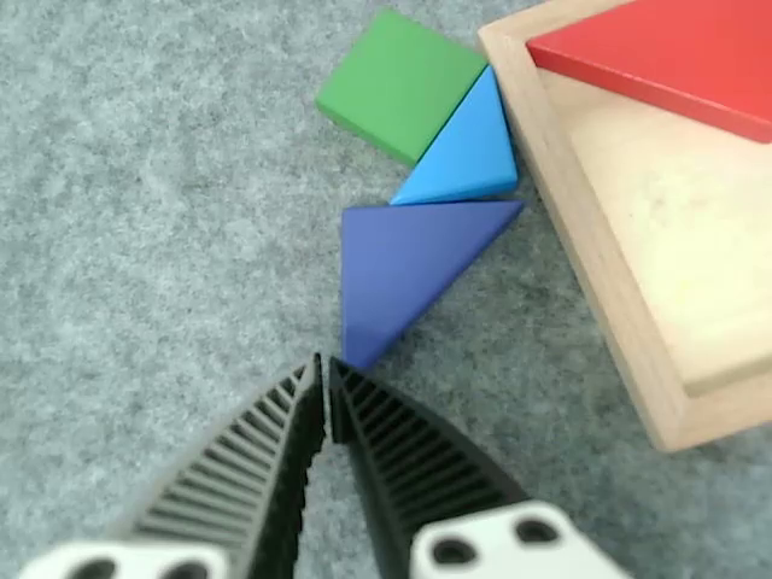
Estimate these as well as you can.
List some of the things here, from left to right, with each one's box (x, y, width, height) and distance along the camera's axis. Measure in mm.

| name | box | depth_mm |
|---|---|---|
| green square block | [316, 8, 170, 157] | 150 |
| dark blue triangle block | [341, 200, 181, 169] | 138 |
| dark blue triangle block | [391, 66, 126, 139] | 143 |
| wooden tray | [479, 0, 293, 451] | 140 |
| red triangle block | [527, 0, 245, 142] | 140 |

